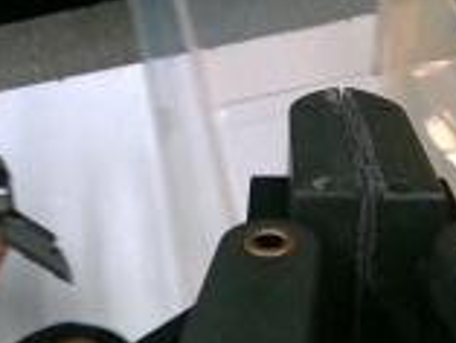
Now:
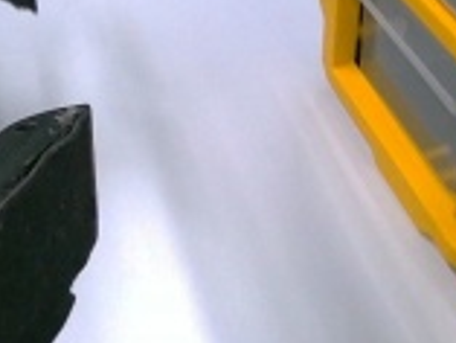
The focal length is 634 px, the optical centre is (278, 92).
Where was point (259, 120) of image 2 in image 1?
hidden
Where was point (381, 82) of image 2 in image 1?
hidden
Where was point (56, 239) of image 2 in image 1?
on the gripper
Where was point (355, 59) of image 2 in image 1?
hidden
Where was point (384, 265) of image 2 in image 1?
out of view
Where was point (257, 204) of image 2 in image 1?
out of view
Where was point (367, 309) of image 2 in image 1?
out of view
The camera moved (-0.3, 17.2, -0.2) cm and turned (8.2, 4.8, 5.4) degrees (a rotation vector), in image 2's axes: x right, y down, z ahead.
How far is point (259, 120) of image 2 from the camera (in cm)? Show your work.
In image 1: hidden, so can't triangulate
Depth by eye ≈ 39.0 cm
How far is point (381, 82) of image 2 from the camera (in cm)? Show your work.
In image 1: hidden, so can't triangulate
Depth by eye ≈ 36.2 cm
